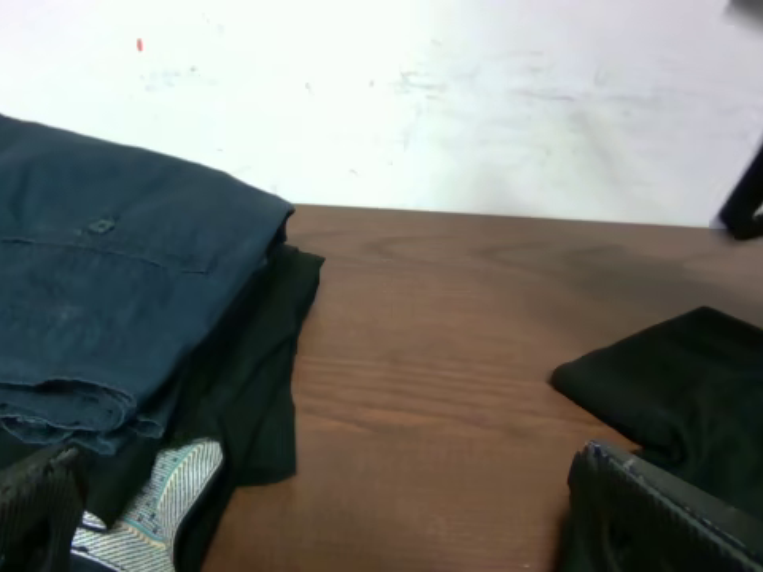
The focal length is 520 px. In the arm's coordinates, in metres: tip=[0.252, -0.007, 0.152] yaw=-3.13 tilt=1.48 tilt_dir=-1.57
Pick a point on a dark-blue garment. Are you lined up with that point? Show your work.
Dark-blue garment: pixel (43, 255)
Spot straight below the gripper: below the picture
Gap right in the picture ≈ -0.147 m
Gap up in the picture ≈ 0.178 m
Picture right, in the arm's axes = (cos(yaw), sin(yaw)) = (cos(-3.13), sin(-3.13)) = (-1.000, -0.012)
Picture up, in the arm's axes = (-sin(yaw), cos(yaw)) = (0.012, -1.000)
Move = gap right × picture right + gap up × picture up = -0.147 × (-1.000, -0.012) + 0.178 × (0.012, -1.000) = (0.149, -0.176) m
New position = tip + move = (0.252, -0.007) + (0.149, -0.176) = (0.401, -0.183) m
Length of the move = √(0.149² + (-0.176)²) = 0.231 m
Lined up (within 0.02 m)? 0.231 ≥ 0.02, so no
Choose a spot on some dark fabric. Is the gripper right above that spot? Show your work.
Dark fabric: pixel (714, 390)
Spot straight below the gripper: below the picture
Gap right in the picture ≈ 0.280 m
Gap up in the picture ≈ 0.202 m
Picture right, in the arm's axes = (cos(yaw), sin(yaw)) = (cos(-3.13), sin(-3.13)) = (-1.000, -0.012)
Picture up, in the arm's axes = (-sin(yaw), cos(yaw)) = (0.012, -1.000)
Move = gap right × picture right + gap up × picture up = 0.280 × (-1.000, -0.012) + 0.202 × (0.012, -1.000) = (-0.278, -0.205) m
New position = tip + move = (0.252, -0.007) + (-0.278, -0.205) = (-0.026, -0.212) m
Length of the move = √((-0.278)² + (-0.205)²) = 0.345 m
Lined up (within 0.02 m)? 0.345 ≥ 0.02, so no
